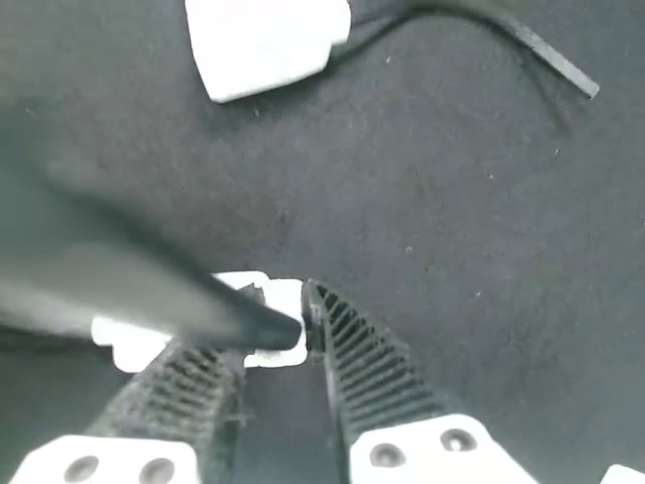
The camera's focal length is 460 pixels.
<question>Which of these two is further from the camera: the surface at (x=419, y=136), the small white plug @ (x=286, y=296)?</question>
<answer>Of the surface at (x=419, y=136) and the small white plug @ (x=286, y=296), the one sitting further away is the surface at (x=419, y=136).</answer>
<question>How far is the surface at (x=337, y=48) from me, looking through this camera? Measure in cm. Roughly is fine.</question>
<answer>The distance between the lens and the surface at (x=337, y=48) is 19 centimetres.</answer>
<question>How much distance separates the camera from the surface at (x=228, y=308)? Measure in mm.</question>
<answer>In camera coordinates, the surface at (x=228, y=308) has a depth of 104 millimetres.</answer>
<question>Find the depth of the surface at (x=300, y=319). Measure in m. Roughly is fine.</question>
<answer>The range from the camera to the surface at (x=300, y=319) is 0.12 metres.</answer>
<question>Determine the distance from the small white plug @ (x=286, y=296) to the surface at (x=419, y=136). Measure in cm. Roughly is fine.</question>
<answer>The surface at (x=419, y=136) lies at a distance from the small white plug @ (x=286, y=296) of about 10 centimetres.</answer>
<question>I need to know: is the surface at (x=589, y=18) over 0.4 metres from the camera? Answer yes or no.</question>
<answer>No.</answer>
